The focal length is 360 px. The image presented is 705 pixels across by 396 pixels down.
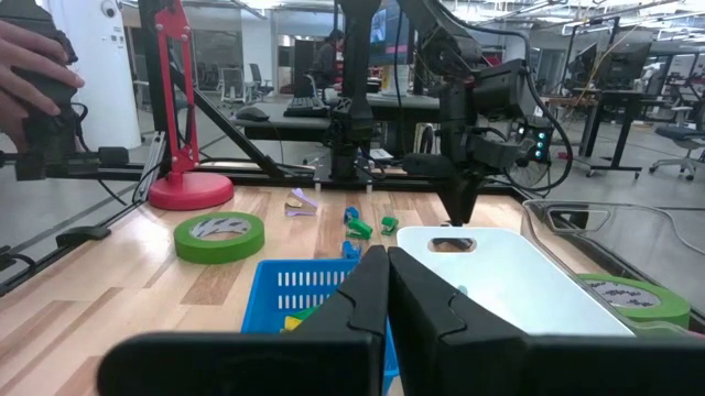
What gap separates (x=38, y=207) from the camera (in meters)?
2.362

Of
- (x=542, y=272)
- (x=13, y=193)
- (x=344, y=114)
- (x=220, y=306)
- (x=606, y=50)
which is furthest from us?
(x=606, y=50)

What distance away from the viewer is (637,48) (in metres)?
3.408

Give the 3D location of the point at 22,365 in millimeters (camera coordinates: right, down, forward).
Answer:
(-273, 136, 292)

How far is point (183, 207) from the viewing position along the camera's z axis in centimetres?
60.4

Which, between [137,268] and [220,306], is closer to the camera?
[220,306]

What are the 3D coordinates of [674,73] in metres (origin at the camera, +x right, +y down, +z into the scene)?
(3.436, -1.368, 3.814)

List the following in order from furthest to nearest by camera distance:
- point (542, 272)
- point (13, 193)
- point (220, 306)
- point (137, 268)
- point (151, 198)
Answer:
1. point (13, 193)
2. point (151, 198)
3. point (137, 268)
4. point (220, 306)
5. point (542, 272)

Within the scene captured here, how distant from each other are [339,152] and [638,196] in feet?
11.670

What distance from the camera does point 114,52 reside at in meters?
3.254

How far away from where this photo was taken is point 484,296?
16.16 inches

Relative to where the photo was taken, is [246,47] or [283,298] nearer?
[283,298]

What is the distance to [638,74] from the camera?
11.423ft

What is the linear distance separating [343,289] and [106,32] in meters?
4.117

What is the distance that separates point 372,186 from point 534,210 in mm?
368

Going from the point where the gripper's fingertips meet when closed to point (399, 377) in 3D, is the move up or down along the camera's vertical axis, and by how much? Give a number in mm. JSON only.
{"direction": "down", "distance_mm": 128}

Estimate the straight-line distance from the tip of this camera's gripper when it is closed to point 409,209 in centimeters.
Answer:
56.0

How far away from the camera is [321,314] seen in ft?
0.214

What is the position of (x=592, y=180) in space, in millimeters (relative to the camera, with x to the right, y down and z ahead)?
(2398, -195, 3592)

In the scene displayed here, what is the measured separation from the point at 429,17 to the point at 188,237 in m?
0.458

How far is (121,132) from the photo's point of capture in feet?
11.326

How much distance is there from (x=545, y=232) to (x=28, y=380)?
1.756ft

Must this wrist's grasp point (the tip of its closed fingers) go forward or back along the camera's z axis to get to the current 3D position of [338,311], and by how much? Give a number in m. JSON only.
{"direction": "back", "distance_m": 0.044}

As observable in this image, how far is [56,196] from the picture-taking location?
256.6 cm

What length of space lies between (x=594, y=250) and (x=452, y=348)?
56.5cm

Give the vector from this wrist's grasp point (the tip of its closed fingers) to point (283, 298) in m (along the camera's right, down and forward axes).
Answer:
(-0.083, 0.082, 0.256)

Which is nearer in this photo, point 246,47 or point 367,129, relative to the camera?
point 367,129
